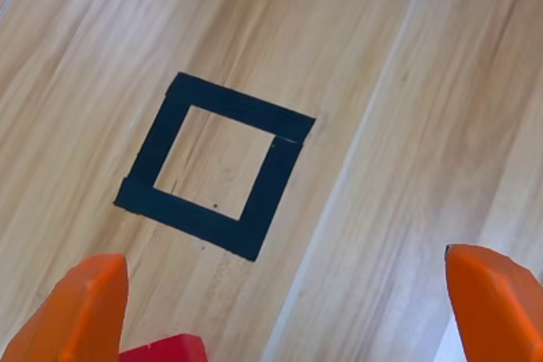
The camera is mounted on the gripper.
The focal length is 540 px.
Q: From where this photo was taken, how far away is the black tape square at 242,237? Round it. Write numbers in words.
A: thirty-four centimetres
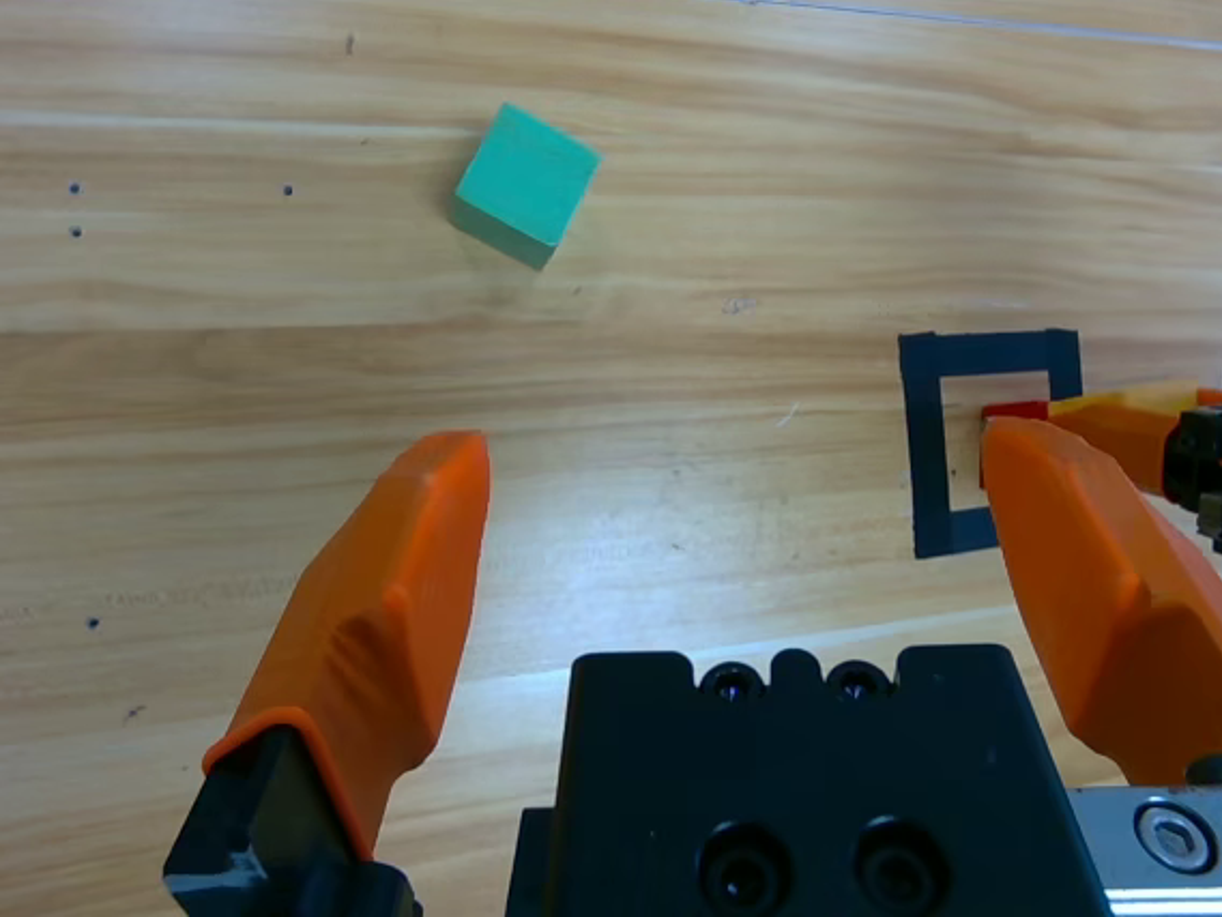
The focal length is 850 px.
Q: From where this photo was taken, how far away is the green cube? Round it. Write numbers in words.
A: thirty centimetres
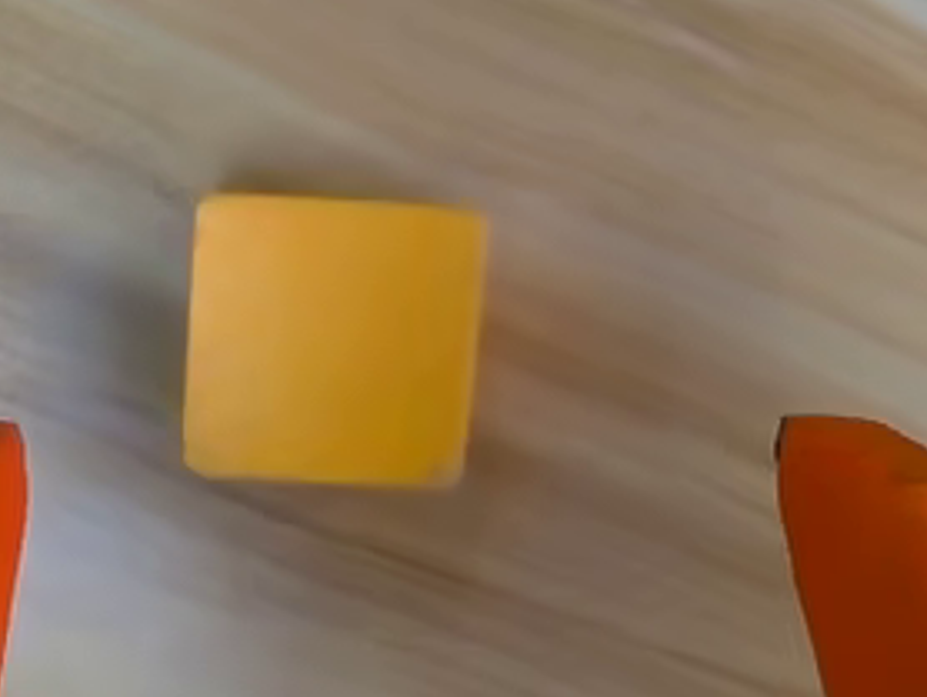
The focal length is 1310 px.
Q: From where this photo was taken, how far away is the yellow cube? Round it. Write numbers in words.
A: eighteen centimetres
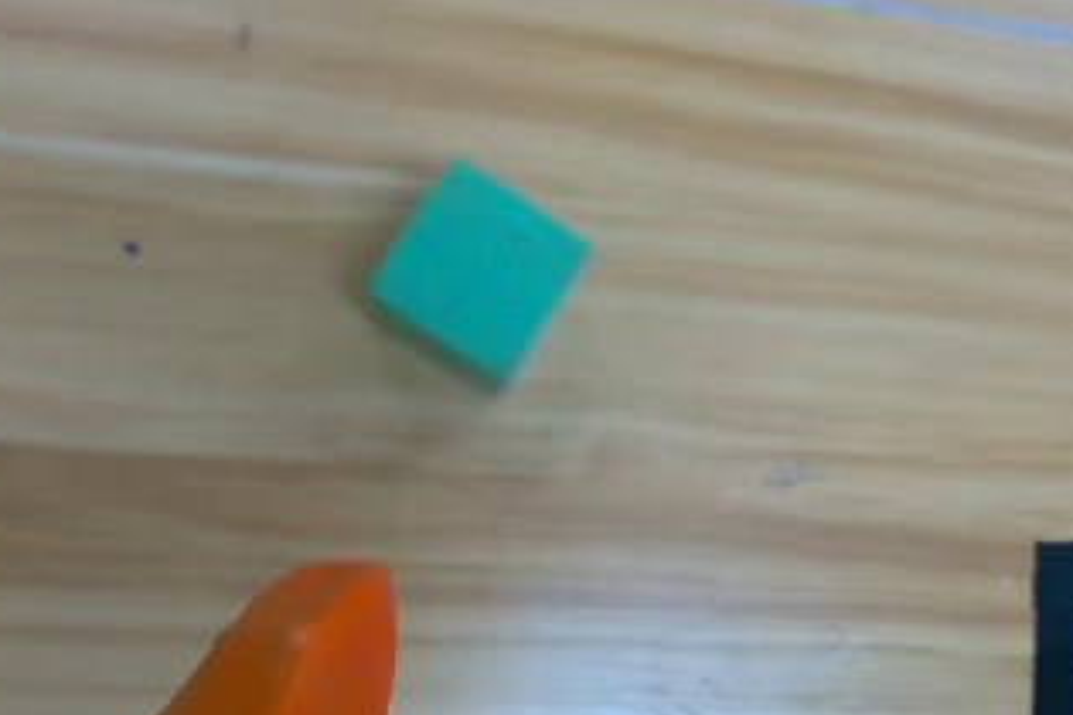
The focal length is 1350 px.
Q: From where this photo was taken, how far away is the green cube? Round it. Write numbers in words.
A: thirty-two centimetres
